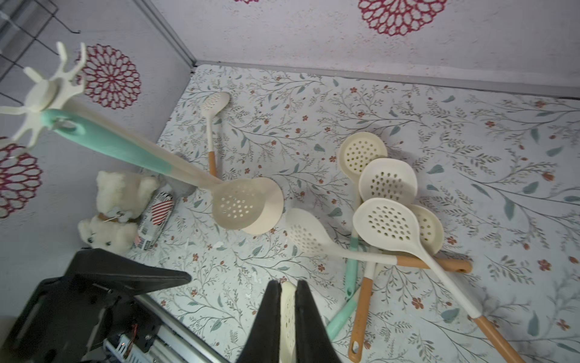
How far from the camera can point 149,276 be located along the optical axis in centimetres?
18.8

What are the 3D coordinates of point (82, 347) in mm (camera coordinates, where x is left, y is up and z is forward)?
(150, -116, 149)

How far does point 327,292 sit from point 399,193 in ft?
0.79

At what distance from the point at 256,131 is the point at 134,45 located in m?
0.50

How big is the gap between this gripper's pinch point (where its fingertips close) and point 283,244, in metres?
0.40

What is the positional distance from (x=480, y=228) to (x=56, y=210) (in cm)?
106.7

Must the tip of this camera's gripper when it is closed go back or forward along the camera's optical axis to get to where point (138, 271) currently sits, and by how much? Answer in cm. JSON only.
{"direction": "forward", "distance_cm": 8.8}

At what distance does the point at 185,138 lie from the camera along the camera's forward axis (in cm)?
69.1

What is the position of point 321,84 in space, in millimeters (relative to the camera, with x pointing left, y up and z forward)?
(-99, 254, 594)

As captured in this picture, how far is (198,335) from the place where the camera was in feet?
1.55

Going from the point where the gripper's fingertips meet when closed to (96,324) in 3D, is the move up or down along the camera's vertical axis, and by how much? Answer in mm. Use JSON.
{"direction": "down", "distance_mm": 55}

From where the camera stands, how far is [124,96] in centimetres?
67.8

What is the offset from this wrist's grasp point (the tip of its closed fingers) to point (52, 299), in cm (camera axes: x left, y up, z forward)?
(16.7, -3.0, 4.8)

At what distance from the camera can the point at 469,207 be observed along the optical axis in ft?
1.30

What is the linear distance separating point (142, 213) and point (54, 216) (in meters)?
0.24

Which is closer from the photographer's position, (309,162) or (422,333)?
(422,333)

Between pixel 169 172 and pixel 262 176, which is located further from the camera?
pixel 262 176

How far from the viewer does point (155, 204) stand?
1.916 ft

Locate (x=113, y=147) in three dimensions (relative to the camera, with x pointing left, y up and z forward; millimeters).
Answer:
(155, 25, 180)

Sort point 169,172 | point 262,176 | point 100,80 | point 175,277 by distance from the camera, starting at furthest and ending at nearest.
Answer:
point 100,80 > point 262,176 > point 169,172 > point 175,277

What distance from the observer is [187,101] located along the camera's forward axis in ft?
2.46

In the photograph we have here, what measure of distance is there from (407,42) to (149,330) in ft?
2.98

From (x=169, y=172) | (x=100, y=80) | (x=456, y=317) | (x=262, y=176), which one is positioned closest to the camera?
(x=169, y=172)

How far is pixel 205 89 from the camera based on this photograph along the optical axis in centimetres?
74.1

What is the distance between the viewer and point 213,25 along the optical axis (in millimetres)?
645

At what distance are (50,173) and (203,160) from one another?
0.41 m

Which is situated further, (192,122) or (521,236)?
(192,122)
